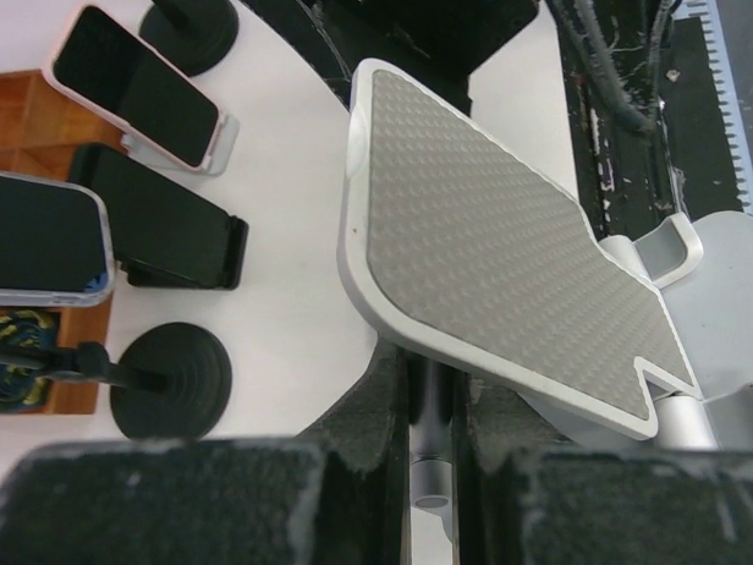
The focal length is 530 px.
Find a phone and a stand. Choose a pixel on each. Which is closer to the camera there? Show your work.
Phone: at (104, 69), depth ~ 41.3 cm
Stand: at (191, 21), depth ~ 57.1 cm
Compare the depths: 41.3 < 57.1
Answer: phone
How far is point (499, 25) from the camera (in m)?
0.188
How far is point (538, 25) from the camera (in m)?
0.521
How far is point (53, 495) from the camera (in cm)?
3.2
